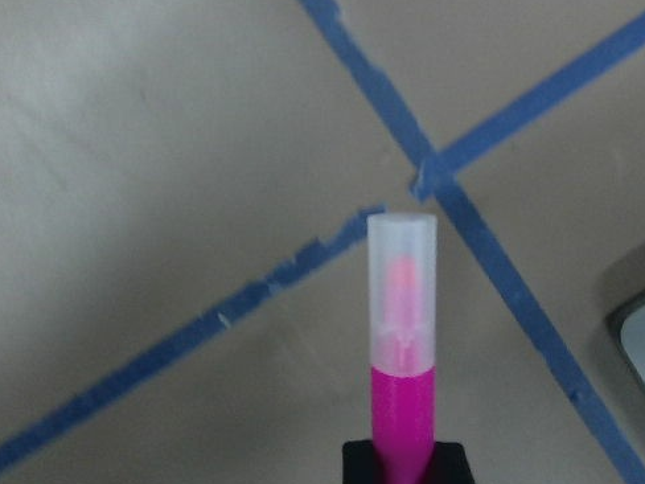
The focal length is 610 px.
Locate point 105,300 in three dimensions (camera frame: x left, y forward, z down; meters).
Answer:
(0.077, 0.222, 0.021)

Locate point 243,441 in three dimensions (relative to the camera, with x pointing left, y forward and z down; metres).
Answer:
(0.030, 0.230, 0.075)

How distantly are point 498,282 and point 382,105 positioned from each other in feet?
0.25

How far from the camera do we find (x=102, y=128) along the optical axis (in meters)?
0.21

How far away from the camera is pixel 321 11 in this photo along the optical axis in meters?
0.20

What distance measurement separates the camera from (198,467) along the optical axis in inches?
9.15

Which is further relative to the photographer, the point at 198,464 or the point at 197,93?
the point at 198,464

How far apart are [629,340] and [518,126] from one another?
8.8 centimetres

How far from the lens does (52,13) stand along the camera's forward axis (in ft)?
0.68

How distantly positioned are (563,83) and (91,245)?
0.17m

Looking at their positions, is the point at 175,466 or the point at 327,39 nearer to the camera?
the point at 327,39

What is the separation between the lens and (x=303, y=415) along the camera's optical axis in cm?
22.8

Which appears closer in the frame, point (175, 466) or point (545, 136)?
point (545, 136)

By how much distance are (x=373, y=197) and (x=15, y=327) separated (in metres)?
0.14

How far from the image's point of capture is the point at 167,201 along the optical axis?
0.22m

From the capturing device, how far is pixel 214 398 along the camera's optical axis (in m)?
0.23

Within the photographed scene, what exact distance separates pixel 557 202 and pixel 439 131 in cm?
4.9

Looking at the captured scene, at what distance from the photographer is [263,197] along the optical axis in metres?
0.21

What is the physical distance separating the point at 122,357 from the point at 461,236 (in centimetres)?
13.0

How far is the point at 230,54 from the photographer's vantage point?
8.14 inches

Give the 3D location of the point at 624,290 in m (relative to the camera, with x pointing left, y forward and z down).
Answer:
(-0.110, 0.217, 0.018)
